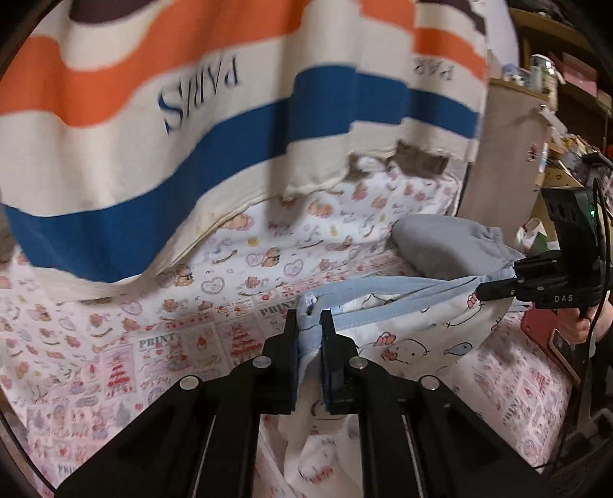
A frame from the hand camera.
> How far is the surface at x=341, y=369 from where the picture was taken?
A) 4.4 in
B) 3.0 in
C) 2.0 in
B
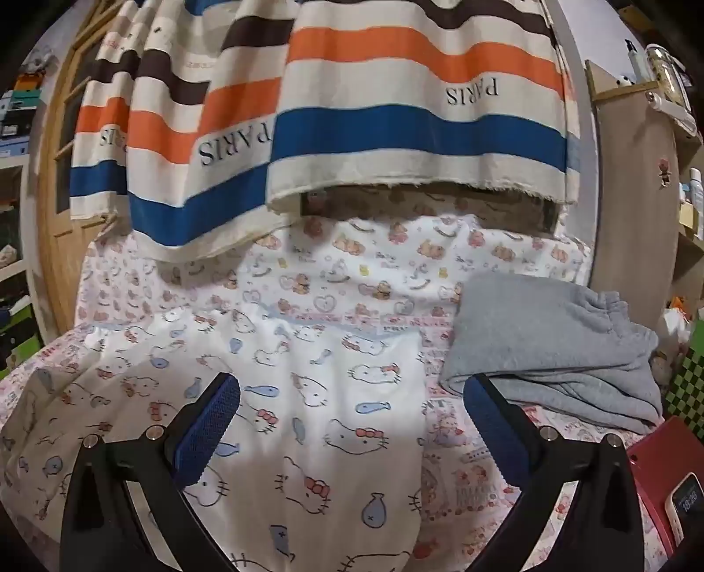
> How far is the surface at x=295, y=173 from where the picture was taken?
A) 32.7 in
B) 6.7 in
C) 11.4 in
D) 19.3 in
C
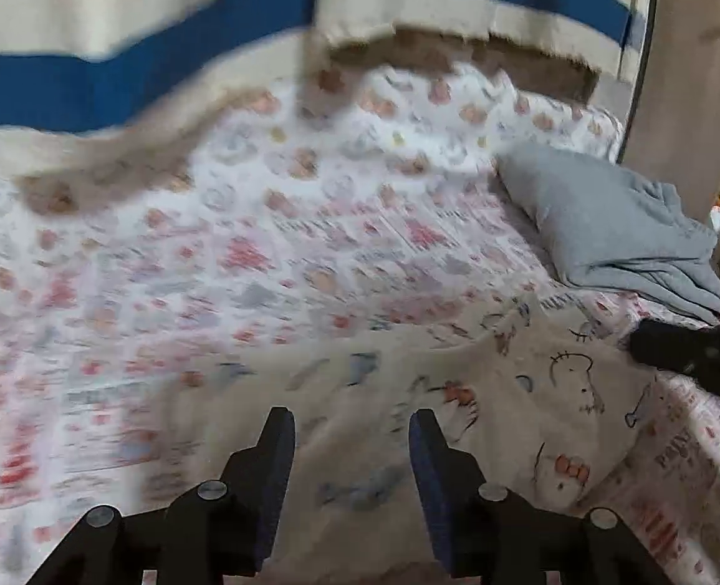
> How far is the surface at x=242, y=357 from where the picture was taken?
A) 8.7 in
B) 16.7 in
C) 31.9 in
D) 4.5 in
A
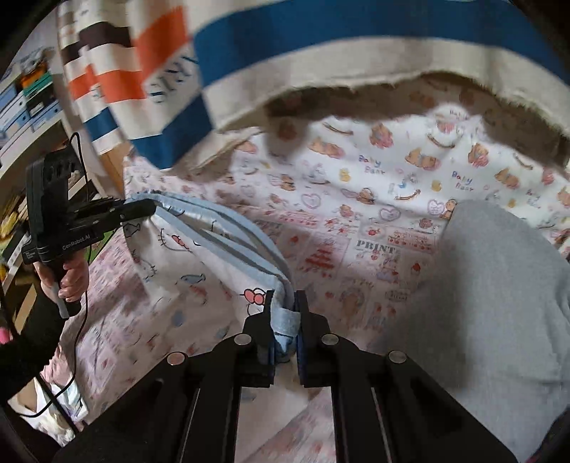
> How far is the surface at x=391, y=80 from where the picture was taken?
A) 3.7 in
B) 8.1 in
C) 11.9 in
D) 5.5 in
D
